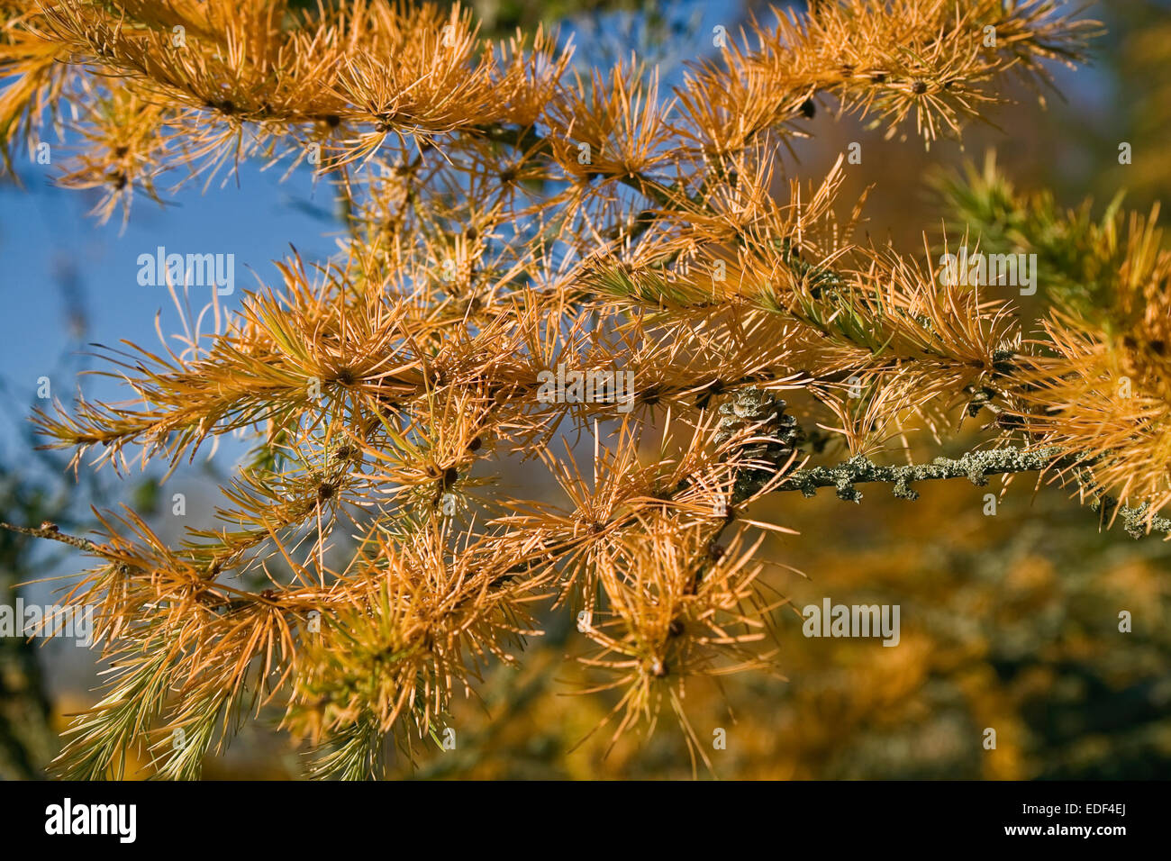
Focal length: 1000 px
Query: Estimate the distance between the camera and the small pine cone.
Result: 0.307 m
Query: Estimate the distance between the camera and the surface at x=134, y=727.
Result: 0.303 m
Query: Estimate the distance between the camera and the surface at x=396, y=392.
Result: 0.305 m
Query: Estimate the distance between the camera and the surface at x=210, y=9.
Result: 0.382 m
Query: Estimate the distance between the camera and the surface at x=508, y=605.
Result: 0.302 m
